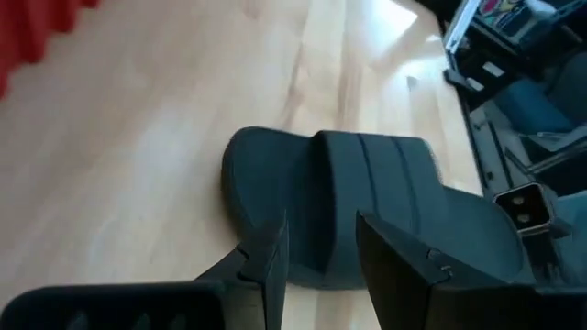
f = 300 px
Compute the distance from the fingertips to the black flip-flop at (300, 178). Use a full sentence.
The straight-line distance between the gripper tips and the black flip-flop at (300, 178) is 0.078 m.
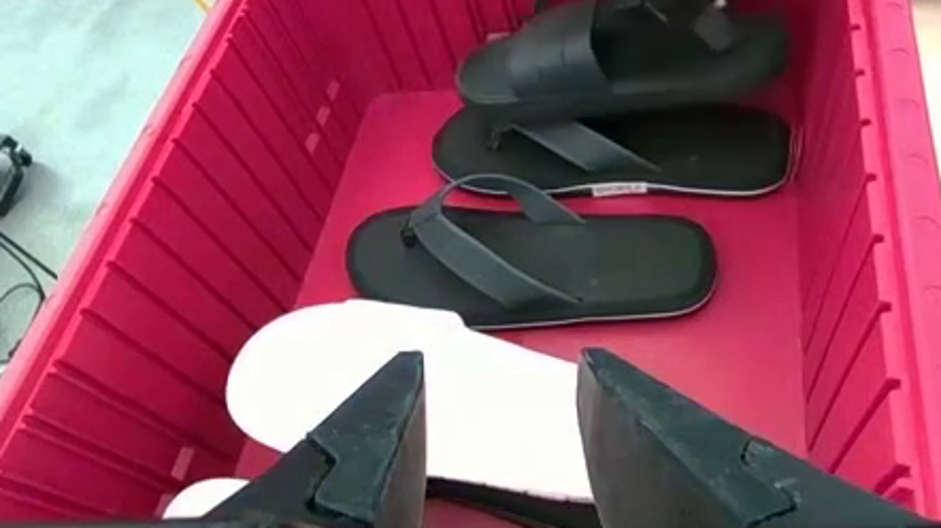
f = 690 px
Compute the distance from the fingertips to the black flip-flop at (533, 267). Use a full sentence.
The straight-line distance between the gripper tips and the black flip-flop at (533, 267) is 0.429 m.
